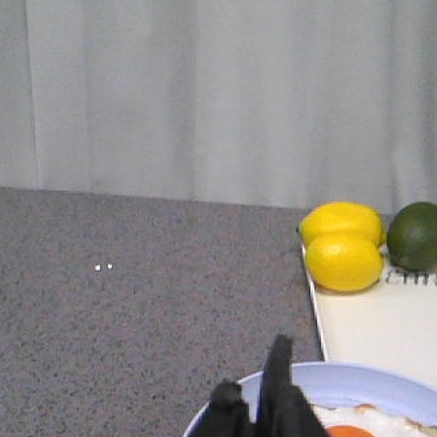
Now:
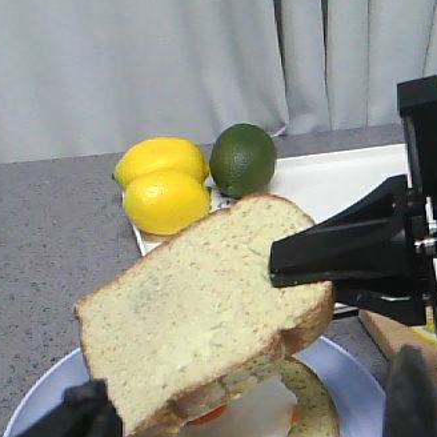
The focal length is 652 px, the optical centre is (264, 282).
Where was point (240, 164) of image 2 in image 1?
[417, 239]
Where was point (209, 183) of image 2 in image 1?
[384, 250]
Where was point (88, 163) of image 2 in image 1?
[273, 213]
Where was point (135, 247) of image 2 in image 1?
[306, 295]
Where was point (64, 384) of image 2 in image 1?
hidden
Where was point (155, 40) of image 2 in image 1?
[358, 115]
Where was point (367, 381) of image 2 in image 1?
out of view
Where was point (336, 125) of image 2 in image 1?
out of view
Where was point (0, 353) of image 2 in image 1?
[180, 364]
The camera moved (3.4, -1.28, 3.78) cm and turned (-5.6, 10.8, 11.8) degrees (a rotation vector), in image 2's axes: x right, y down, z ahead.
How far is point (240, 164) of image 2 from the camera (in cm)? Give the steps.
Match in image 1: (417, 239)
Lens distortion: small
With the camera's turn undone = (417, 239) rotated by (5.6, -10.8, -11.8) degrees = (275, 159)
Shift in x = 275 - 240 = 35 px
Pixels from centre = 275 - 264 = 11 px
Depth = (focal length × move right - pixels from centre × move ahead) / shift = (652 × 3.4 - 11 × 3.78) / 35 = (2216.8 - 41.58) / 35 = 2175.22 / 35 = 62.1 cm
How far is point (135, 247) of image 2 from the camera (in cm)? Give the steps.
Match in image 1: (306, 295)
Lens distortion: small
With the camera's turn undone = (306, 295) rotated by (5.6, -10.8, -11.8) degrees = (179, 235)
Shift in x = 179 - 135 = 44 px
Pixels from centre = 179 - 264 = -85 px
Depth = (focal length × move right - pixels from centre × move ahead) / shift = (652 × 3.4 - (-85) × 3.78) / 44 = (2216.8 - (-321.3)) / 44 = 2538.1 / 44 = 57.7 cm
